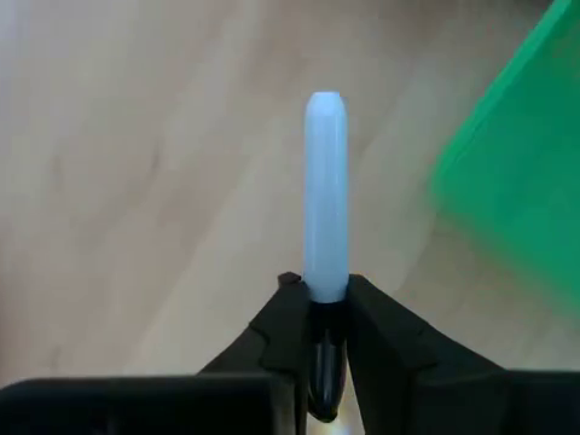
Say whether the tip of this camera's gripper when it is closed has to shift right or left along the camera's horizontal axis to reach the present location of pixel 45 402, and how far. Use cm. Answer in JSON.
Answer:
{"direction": "left", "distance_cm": 3.1}

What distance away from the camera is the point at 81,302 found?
0.193m

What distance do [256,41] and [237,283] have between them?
0.120 metres

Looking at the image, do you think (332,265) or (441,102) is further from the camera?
(441,102)

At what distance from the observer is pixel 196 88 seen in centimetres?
19.5

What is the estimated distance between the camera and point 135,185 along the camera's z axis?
0.194 meters

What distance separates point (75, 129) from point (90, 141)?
1.0 centimetres

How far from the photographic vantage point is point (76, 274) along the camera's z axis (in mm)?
194

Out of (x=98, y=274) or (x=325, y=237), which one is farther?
(x=98, y=274)

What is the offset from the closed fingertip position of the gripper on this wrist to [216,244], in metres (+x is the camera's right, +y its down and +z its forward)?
(-0.044, -0.007, 0.082)

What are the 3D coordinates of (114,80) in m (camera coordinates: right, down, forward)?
(-0.089, -0.070, 0.197)

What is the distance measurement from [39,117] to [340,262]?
0.185m

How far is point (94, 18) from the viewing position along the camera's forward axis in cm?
19.9

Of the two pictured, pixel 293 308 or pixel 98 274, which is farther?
pixel 98 274

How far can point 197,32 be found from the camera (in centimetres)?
19.6

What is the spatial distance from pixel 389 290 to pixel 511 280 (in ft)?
0.187

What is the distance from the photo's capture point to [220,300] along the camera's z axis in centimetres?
19.0

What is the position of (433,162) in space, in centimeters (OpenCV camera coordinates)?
(6.8, -2.6, 18.8)

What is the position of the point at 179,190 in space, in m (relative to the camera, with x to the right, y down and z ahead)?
(-0.055, -0.013, 0.193)

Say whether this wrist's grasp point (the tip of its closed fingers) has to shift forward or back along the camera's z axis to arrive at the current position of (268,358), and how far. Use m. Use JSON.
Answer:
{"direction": "back", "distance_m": 0.047}

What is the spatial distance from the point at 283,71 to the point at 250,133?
34mm

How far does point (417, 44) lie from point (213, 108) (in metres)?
0.104

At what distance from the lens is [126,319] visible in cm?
19.2

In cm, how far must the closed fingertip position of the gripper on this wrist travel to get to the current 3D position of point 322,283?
1.5

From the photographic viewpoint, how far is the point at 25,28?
200mm
